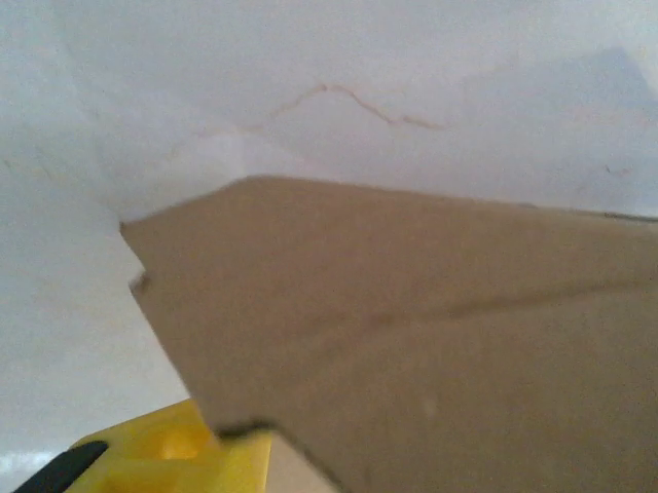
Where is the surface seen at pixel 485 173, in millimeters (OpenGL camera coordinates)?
(85, 40, -219)

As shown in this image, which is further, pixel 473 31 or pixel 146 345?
pixel 473 31

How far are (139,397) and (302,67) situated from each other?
13.0 centimetres

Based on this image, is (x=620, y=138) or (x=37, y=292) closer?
(x=37, y=292)

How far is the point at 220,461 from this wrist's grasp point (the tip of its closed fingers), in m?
0.039

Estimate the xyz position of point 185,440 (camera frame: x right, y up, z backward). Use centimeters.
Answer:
(-2.6, -3.5, -7.3)

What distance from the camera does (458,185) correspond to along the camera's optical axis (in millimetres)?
208

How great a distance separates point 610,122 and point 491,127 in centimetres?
14.0

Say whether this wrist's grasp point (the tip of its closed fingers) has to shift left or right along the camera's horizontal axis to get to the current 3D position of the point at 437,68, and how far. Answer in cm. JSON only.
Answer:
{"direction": "right", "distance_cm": 4.9}

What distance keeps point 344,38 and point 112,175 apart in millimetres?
100

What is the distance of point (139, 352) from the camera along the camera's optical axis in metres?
0.133

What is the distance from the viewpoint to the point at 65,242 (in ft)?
0.382

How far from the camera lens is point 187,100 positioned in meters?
0.129

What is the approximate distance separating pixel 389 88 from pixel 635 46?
24.5 cm

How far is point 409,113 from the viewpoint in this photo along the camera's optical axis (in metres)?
0.182

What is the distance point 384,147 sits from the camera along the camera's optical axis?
17.6 cm

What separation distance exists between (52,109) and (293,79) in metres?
0.077

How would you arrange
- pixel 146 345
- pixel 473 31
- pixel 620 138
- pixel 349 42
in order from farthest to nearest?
1. pixel 620 138
2. pixel 473 31
3. pixel 349 42
4. pixel 146 345

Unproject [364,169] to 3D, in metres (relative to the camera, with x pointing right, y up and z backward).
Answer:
(0.015, 0.032, -0.173)

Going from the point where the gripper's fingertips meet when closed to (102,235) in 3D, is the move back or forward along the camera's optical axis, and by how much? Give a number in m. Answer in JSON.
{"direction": "forward", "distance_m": 0.028}

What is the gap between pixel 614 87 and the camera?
0.937ft

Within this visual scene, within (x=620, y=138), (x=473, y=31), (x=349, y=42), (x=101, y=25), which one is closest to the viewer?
(x=101, y=25)

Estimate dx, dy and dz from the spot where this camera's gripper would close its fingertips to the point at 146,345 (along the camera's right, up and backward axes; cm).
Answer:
(-6.2, 0.2, -4.0)

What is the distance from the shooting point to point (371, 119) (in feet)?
0.559

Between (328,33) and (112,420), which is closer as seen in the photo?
(112,420)

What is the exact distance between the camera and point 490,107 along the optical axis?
0.213m

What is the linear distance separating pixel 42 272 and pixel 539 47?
261 millimetres
